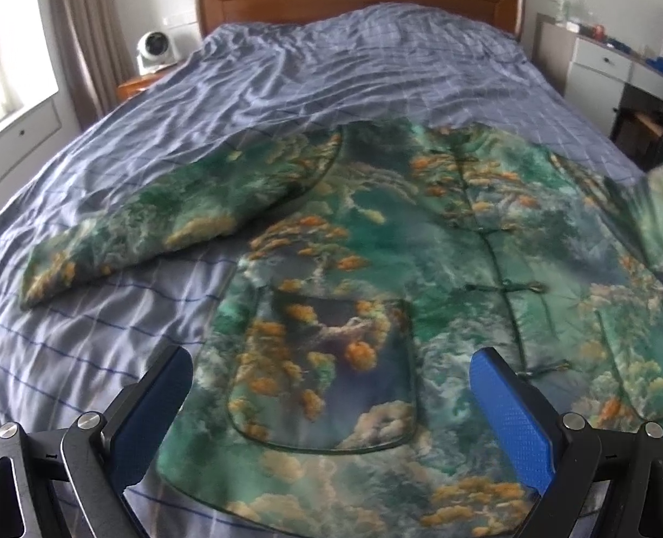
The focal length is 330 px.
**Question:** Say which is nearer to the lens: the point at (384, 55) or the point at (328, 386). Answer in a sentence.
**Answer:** The point at (384, 55) and the point at (328, 386) differ in depth, and the closer of them is the point at (328, 386).

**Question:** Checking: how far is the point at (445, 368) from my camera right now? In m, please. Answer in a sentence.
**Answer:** The point at (445, 368) sits 0.249 meters from the camera.

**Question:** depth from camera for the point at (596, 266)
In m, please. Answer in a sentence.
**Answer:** The point at (596, 266) appears at a camera distance of 0.311 meters.

